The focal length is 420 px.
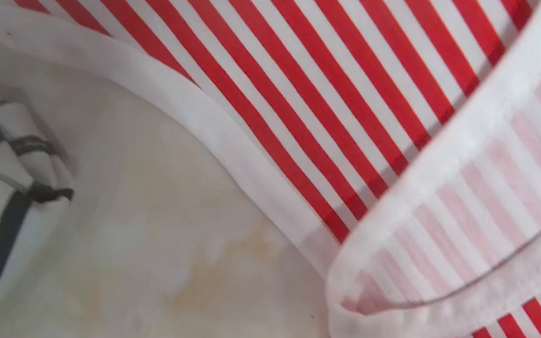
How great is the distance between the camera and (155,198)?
0.155m

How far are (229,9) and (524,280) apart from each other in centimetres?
11.5

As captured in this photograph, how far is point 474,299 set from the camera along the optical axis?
123 mm

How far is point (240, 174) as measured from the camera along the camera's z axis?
14.1 cm

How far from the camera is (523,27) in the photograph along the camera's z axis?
101 mm

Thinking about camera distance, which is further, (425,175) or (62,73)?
(62,73)

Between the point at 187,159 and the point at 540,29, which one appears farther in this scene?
the point at 187,159

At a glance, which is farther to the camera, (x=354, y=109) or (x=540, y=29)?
(x=354, y=109)

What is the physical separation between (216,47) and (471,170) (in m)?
0.080

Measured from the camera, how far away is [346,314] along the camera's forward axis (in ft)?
0.458

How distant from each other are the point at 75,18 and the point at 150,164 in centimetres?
4.3

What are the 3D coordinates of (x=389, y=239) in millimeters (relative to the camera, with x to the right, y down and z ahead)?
(38, 21, 129)

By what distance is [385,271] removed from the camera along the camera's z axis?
5.20 inches

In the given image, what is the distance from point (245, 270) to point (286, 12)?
0.259ft

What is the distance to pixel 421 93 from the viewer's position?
0.115 m

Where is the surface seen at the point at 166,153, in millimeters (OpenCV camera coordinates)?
(-31, -4, 149)

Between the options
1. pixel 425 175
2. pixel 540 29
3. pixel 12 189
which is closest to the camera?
pixel 540 29

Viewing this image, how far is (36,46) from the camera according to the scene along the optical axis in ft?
0.505

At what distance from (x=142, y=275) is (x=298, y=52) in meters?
0.096

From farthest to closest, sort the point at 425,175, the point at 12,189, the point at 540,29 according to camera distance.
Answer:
1. the point at 12,189
2. the point at 425,175
3. the point at 540,29

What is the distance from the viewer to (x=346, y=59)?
4.72 inches

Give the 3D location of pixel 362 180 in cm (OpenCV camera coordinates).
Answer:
(2.9, 0.3, 12.7)

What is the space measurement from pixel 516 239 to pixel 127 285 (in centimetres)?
14.0
